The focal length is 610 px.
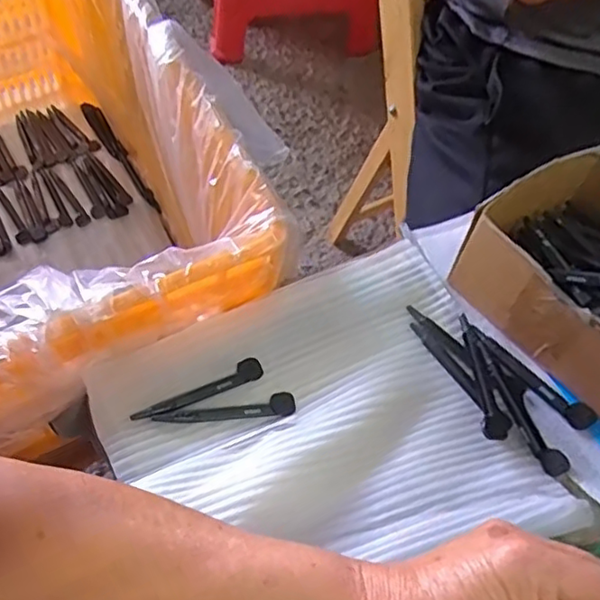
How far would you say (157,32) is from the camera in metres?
0.56

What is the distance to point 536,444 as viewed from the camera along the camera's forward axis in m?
0.42

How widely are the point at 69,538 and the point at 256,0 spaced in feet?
4.04

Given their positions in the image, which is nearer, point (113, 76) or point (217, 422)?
point (217, 422)

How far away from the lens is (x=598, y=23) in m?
0.73

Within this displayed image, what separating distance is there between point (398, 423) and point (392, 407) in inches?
0.50

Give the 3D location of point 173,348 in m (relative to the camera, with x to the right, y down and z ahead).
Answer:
(-0.090, 0.036, 0.428)

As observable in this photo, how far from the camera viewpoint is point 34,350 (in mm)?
378

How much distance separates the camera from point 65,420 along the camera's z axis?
1.372 ft

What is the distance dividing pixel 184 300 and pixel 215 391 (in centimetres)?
7.9

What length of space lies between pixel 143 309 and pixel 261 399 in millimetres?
110

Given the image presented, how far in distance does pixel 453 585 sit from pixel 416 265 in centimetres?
29.0

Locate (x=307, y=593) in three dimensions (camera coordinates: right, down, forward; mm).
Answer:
(4, 128, 252)

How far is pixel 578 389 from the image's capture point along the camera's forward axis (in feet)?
1.43

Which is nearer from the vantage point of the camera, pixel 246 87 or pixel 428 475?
pixel 428 475

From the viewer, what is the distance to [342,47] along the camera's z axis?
1436mm

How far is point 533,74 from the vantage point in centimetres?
70.9

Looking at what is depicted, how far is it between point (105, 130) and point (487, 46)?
0.44 m

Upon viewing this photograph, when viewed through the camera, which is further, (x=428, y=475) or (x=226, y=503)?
(x=428, y=475)

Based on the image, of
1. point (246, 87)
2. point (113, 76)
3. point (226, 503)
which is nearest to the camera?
point (226, 503)

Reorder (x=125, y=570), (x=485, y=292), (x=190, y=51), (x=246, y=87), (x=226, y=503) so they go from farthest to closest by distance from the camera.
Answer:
(x=246, y=87), (x=190, y=51), (x=485, y=292), (x=226, y=503), (x=125, y=570)

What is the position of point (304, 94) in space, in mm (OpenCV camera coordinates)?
(-7, -402, 1388)

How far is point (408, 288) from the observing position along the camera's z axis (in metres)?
0.49
